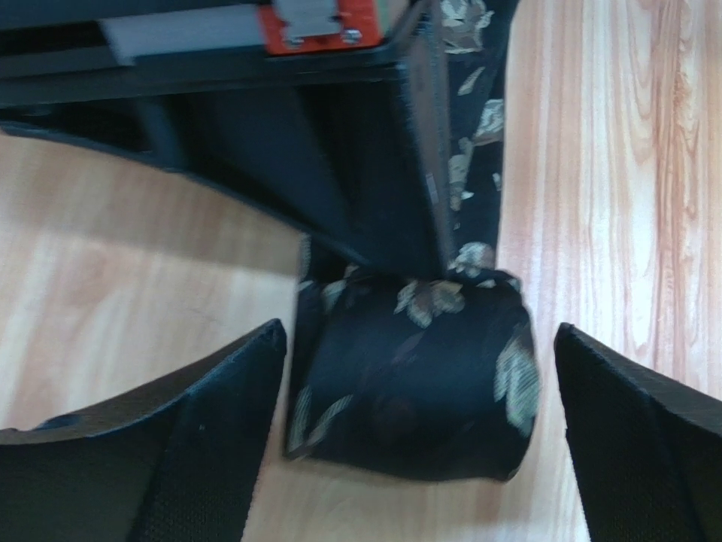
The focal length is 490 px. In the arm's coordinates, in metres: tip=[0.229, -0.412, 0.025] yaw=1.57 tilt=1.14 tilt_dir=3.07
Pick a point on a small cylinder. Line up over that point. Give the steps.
Small cylinder: at (413, 378)
Spot straight below the gripper: (418, 338)
Gap right in the image ≈ -0.004 m
Gap up in the image ≈ -0.013 m
Image right, in the arm's axes = (cos(yaw), sin(yaw)) = (cos(1.57), sin(1.57)) = (0.001, 1.000)
Image up, in the arm's axes = (-sin(yaw), cos(yaw)) = (-1.000, 0.001)
Move = gap right × image right + gap up × image up = -0.004 × (0.001, 1.000) + (-0.013) × (-1.000, 0.001) = (0.013, -0.004) m
New position = tip + move = (0.229, -0.412) + (0.013, -0.004) = (0.242, -0.416) m
Distance to move = √(0.013² + (-0.004)²) = 0.014 m
Lined up to begin with (within 0.02 m)? 0.014 < 0.02, so yes
